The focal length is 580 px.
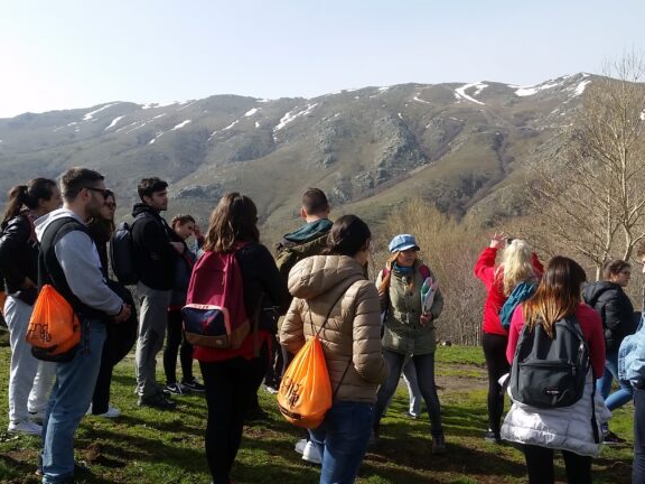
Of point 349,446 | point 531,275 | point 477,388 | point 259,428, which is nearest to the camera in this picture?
point 349,446

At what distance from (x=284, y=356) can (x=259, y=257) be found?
2.50 m

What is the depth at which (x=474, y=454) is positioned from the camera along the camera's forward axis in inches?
248

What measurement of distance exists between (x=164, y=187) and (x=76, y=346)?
2.76 metres

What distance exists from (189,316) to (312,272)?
43.6 inches

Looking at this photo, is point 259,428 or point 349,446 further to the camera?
point 259,428

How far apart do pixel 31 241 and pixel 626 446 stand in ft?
23.5

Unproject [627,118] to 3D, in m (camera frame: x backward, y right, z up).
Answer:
(-29.16, 15.70, 6.37)

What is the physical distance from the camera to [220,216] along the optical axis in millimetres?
4450

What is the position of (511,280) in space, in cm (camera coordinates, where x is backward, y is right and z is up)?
(-551, 181, -37)

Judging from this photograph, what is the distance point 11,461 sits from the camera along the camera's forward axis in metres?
5.34

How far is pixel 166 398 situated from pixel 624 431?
6.30 meters

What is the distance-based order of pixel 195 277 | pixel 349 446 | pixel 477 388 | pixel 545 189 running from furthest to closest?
1. pixel 545 189
2. pixel 477 388
3. pixel 195 277
4. pixel 349 446

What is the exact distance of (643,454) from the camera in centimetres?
450

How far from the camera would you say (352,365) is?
3.83 m

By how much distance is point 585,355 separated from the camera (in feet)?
12.6

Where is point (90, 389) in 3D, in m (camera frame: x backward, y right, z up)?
(-4.62, -1.78, -1.13)

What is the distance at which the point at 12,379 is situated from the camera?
6.05 m

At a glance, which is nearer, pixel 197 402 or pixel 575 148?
pixel 197 402

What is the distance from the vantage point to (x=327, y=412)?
3.84 meters

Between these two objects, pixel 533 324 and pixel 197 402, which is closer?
pixel 533 324

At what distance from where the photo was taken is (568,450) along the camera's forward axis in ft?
13.0

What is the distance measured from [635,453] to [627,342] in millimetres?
886
